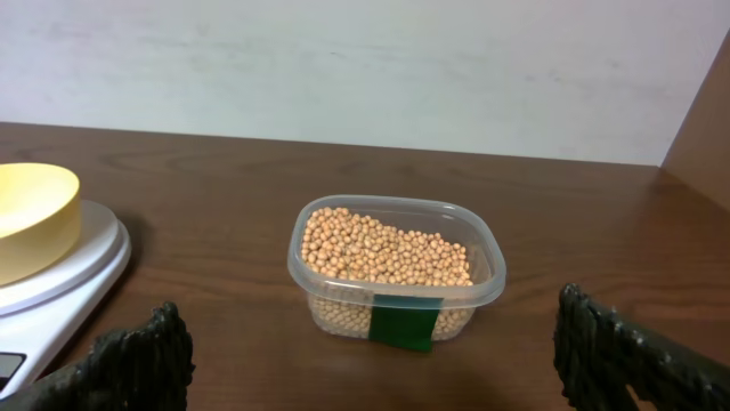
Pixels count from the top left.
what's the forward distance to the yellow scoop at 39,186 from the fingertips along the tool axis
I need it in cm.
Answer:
It's 21.4 centimetres.
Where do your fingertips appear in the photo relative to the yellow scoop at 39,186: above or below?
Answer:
In the photo, the fingertips are below the yellow scoop at 39,186.
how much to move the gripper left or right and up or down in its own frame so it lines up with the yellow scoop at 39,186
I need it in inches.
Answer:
Shift 10.8 inches to the left and 1.7 inches down.
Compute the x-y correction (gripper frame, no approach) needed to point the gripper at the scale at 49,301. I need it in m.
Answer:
To line the gripper up with the scale at 49,301 in its own frame, it should move 0.229 metres to the left and 0.105 metres down.
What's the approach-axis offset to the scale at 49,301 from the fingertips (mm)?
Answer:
About 141 millimetres, forward only.
